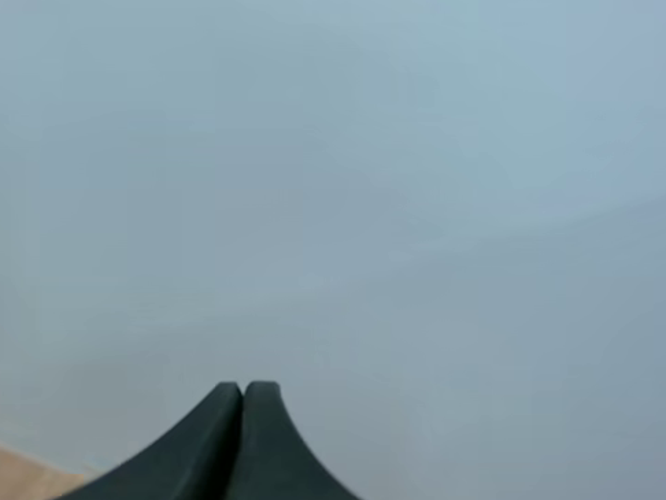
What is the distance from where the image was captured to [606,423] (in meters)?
0.334

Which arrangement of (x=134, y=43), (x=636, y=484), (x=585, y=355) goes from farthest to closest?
1. (x=636, y=484)
2. (x=585, y=355)
3. (x=134, y=43)

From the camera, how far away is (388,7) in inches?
9.70

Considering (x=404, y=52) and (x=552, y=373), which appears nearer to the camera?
(x=404, y=52)

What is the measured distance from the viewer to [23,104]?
30.8cm

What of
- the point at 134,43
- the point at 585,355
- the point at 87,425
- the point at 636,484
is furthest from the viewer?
the point at 87,425

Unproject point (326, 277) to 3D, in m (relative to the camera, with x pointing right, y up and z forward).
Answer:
(-0.004, -0.017, 0.326)

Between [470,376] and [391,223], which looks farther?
[470,376]

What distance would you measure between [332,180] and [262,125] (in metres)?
0.048

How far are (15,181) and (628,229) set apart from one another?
14.40 inches

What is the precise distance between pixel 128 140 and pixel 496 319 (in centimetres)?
24.1

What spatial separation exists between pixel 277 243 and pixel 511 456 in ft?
0.712

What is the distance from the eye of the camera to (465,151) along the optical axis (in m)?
0.272

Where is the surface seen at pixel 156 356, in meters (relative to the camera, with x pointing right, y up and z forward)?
(-0.133, -0.081, 0.393)

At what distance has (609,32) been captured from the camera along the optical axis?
9.24 inches

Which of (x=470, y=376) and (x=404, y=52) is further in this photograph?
(x=470, y=376)

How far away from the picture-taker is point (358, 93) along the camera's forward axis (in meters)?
0.268

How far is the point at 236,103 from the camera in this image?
28.2cm

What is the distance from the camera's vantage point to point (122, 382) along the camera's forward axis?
418 mm

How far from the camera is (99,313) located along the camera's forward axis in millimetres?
385

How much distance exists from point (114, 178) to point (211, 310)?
10.7 centimetres

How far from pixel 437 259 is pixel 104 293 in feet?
0.774

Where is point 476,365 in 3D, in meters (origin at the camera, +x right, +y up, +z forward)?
(0.089, -0.072, 0.335)
